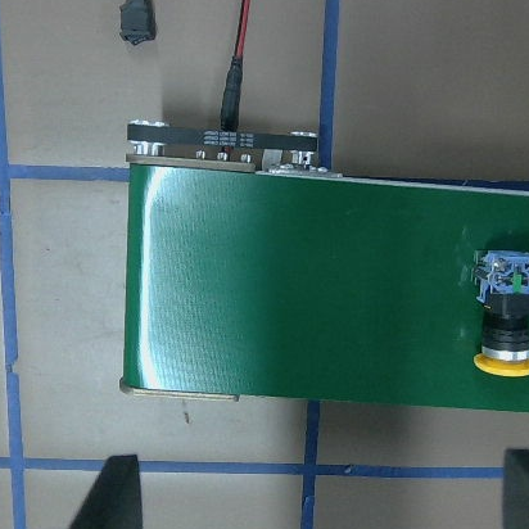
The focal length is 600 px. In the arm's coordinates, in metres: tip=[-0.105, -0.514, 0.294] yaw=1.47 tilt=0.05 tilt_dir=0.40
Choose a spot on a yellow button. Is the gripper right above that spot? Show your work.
Yellow button: pixel (509, 312)
Where the gripper would land: (282, 282)
Error right in the image ≈ 0.142 m
Error up in the image ≈ -0.020 m
Image right, in the arm's axes = (cos(yaw), sin(yaw)) = (cos(1.47), sin(1.47)) = (0.101, 0.995)
Image up, in the arm's axes = (-sin(yaw), cos(yaw)) = (-0.995, 0.101)
Move = error right × image right + error up × image up = 0.142 × (0.101, 0.995) + (-0.020) × (-0.995, 0.101) = (0.034, 0.139) m
New position = tip + move = (-0.105, -0.514) + (0.034, 0.139) = (-0.071, -0.375) m
Distance to move = √(0.034² + 0.139²) = 0.143 m
Lined up (within 0.02 m)? 0.143 ≥ 0.02, so no
